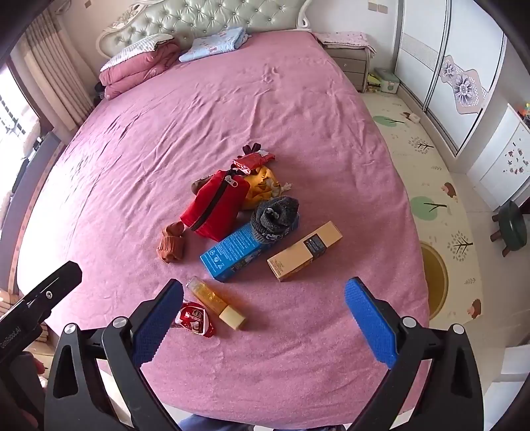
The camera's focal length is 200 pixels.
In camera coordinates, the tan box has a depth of 310 millimeters.
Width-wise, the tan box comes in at 38 millimeters.
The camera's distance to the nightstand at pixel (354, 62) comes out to 1150 millimeters.
